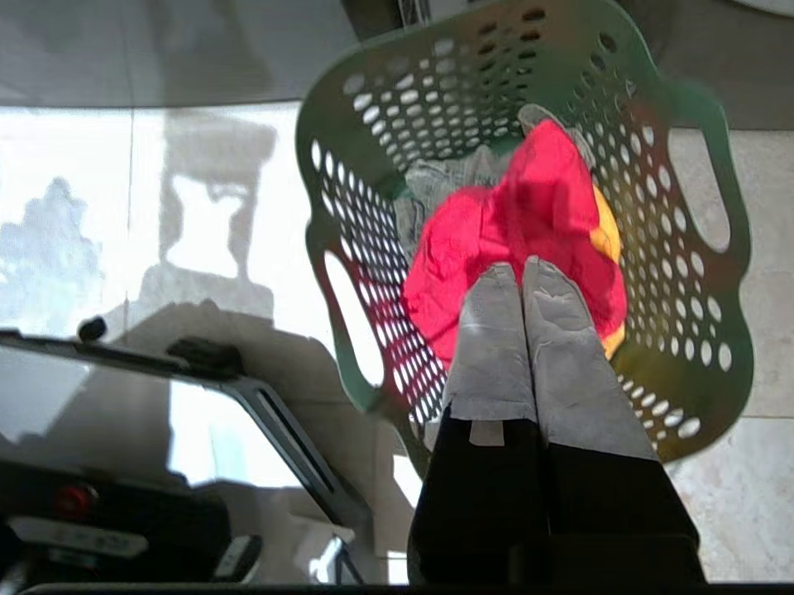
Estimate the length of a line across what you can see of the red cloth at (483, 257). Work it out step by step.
Actual span ≈ 21.4 cm
Edges: (404, 283), (598, 221)
Span in the image = √((598 - 404)² + (283 - 221)²) = 204 px
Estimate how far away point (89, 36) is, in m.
0.51
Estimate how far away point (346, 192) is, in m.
0.51
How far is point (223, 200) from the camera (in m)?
0.71
